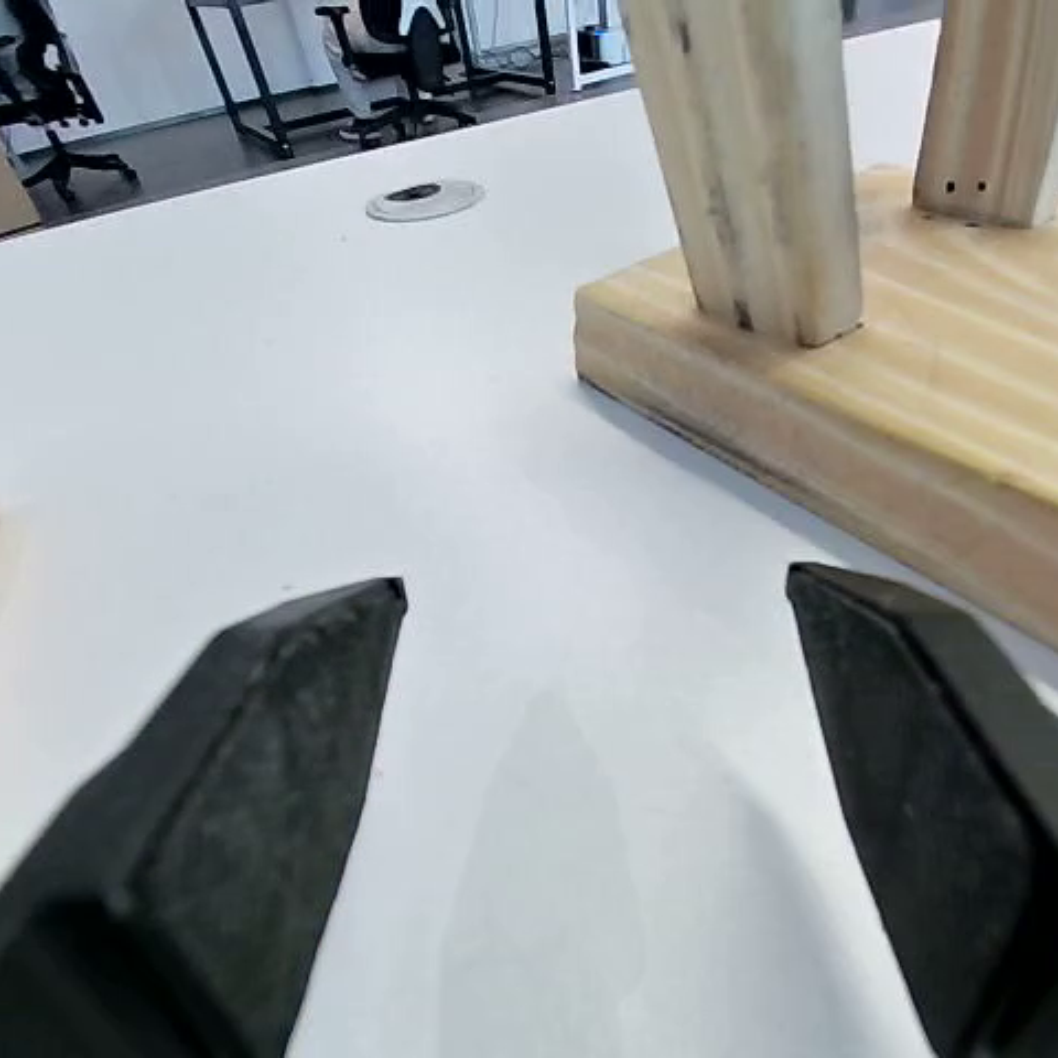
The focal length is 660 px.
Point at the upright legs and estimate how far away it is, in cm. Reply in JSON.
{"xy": [746, 155], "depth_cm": 13.4}
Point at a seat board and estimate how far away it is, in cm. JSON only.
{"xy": [966, 422], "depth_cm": 12.9}
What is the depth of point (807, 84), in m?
0.120
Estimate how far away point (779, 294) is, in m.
0.151
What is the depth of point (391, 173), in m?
0.405
